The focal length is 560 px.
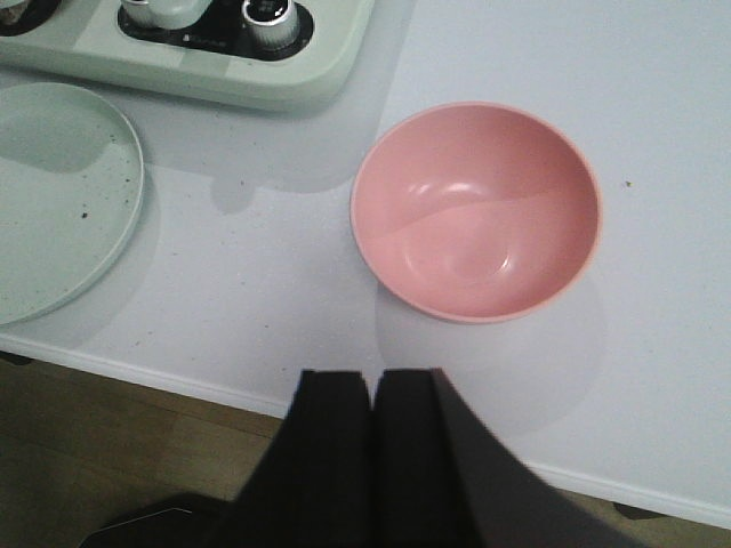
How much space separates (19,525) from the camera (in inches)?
41.96

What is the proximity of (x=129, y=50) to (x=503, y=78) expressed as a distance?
0.841 ft

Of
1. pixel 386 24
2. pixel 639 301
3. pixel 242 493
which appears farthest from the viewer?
pixel 386 24

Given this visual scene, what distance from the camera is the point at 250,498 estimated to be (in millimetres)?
74

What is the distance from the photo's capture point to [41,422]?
3.732 feet

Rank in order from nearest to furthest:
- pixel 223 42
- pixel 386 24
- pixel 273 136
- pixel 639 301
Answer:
pixel 639 301 < pixel 223 42 < pixel 273 136 < pixel 386 24

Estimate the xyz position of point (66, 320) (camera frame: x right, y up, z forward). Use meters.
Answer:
(-0.188, -0.038, 0.362)

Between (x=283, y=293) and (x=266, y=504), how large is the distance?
0.289m

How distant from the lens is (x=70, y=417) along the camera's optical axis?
1.138 m

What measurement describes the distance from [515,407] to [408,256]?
4.24 inches

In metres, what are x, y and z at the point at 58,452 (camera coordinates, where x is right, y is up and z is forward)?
(-0.594, -0.376, 1.113)

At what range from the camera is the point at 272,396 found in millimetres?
335

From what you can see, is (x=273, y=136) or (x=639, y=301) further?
(x=273, y=136)

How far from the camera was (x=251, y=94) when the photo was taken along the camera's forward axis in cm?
35.9

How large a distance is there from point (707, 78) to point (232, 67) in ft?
1.068

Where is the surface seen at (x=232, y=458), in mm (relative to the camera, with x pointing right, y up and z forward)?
(-248, -379, 1083)

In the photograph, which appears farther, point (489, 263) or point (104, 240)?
point (104, 240)

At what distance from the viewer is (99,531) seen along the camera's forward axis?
1010mm

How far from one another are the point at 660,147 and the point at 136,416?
1.064 meters

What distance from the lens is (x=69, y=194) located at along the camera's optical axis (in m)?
0.392

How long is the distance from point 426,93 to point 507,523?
1.240ft

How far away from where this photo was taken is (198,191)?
392 mm

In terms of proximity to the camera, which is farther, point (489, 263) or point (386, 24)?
point (386, 24)
